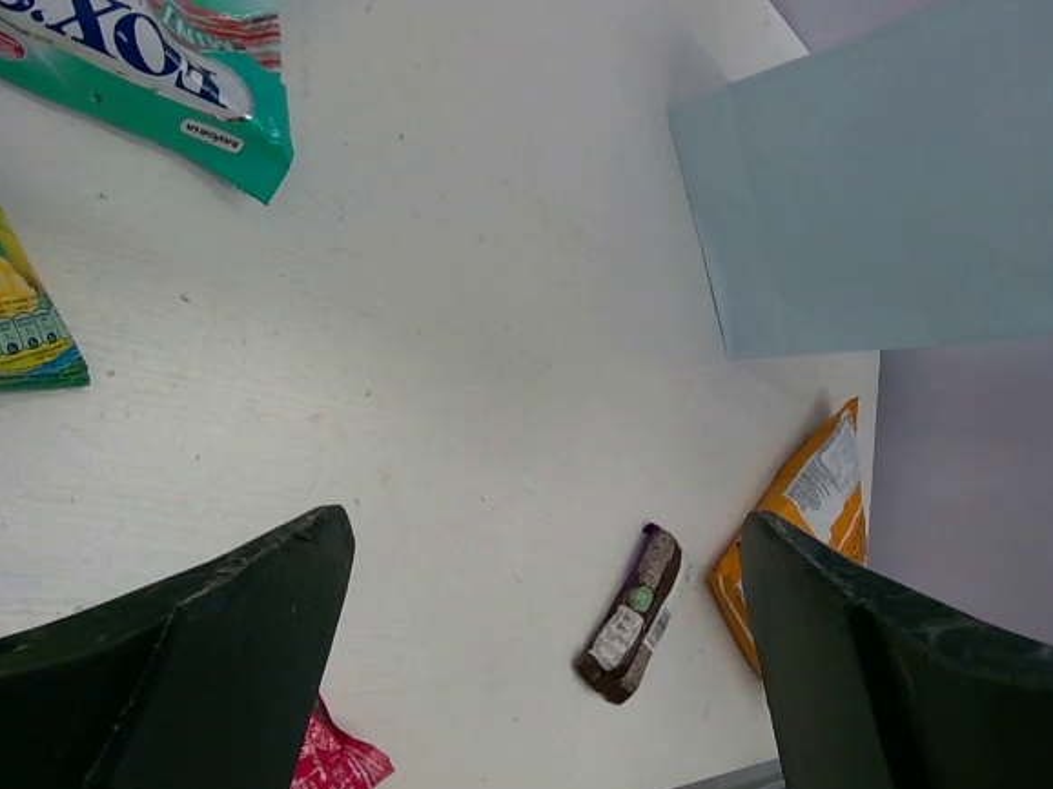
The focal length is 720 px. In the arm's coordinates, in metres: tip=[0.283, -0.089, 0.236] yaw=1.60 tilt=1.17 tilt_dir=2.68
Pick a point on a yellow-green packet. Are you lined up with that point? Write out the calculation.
Yellow-green packet: at (40, 356)
Spot straight below the gripper: (166, 506)
Error right in the picture ≈ -0.050 m
Error up in the picture ≈ 0.053 m
Picture right, in the arm's axes = (cos(yaw), sin(yaw)) = (cos(1.60), sin(1.60)) = (-0.029, 1.000)
Picture up, in the arm's axes = (-sin(yaw), cos(yaw)) = (-1.000, -0.029)
Move = error right × picture right + error up × picture up = -0.050 × (-0.029, 1.000) + 0.053 × (-1.000, -0.029) = (-0.052, -0.052) m
New position = tip + move = (0.283, -0.089) + (-0.052, -0.052) = (0.231, -0.141) m
Distance to move = √((-0.052)² + (-0.052)²) = 0.074 m
Lined up (within 0.02 m)? 0.074 ≥ 0.02, so no
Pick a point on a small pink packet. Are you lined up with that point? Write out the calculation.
Small pink packet: at (339, 766)
Spot straight below the gripper: (166, 506)
Error right in the picture ≈ 0.069 m
Error up in the picture ≈ -0.119 m
Picture right, in the arm's axes = (cos(yaw), sin(yaw)) = (cos(1.60), sin(1.60)) = (-0.029, 1.000)
Picture up, in the arm's axes = (-sin(yaw), cos(yaw)) = (-1.000, -0.029)
Move = error right × picture right + error up × picture up = 0.069 × (-0.029, 1.000) + (-0.119) × (-1.000, -0.029) = (0.117, 0.072) m
New position = tip + move = (0.283, -0.089) + (0.117, 0.072) = (0.400, -0.017) m
Distance to move = √(0.117² + 0.072²) = 0.137 m
Lined up (within 0.02 m)? 0.137 ≥ 0.02, so no
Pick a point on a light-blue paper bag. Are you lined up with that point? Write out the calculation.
Light-blue paper bag: at (891, 186)
Spot straight below the gripper: (166, 506)
Error right in the picture ≈ 0.369 m
Error up in the picture ≈ 0.205 m
Picture right, in the arm's axes = (cos(yaw), sin(yaw)) = (cos(1.60), sin(1.60)) = (-0.029, 1.000)
Picture up, in the arm's axes = (-sin(yaw), cos(yaw)) = (-1.000, -0.029)
Move = error right × picture right + error up × picture up = 0.369 × (-0.029, 1.000) + 0.205 × (-1.000, -0.029) = (-0.216, 0.363) m
New position = tip + move = (0.283, -0.089) + (-0.216, 0.363) = (0.067, 0.274) m
Distance to move = √((-0.216)² + 0.363²) = 0.422 m
Lined up (within 0.02 m)? 0.422 ≥ 0.02, so no
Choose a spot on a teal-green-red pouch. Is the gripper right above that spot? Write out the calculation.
Teal-green-red pouch: at (183, 73)
Spot straight below the gripper: (166, 506)
Error right in the picture ≈ -0.016 m, ignoring height (the point only appears right of the landing spot because of the viewpoint)
Error up in the picture ≈ 0.163 m
Picture right, in the arm's axes = (cos(yaw), sin(yaw)) = (cos(1.60), sin(1.60)) = (-0.029, 1.000)
Picture up, in the arm's axes = (-sin(yaw), cos(yaw)) = (-1.000, -0.029)
Move = error right × picture right + error up × picture up = -0.016 × (-0.029, 1.000) + 0.163 × (-1.000, -0.029) = (-0.163, -0.021) m
New position = tip + move = (0.283, -0.089) + (-0.163, -0.021) = (0.120, -0.110) m
Distance to move = √((-0.163)² + (-0.021)²) = 0.164 m
Lined up (within 0.02 m)? 0.164 ≥ 0.02, so no
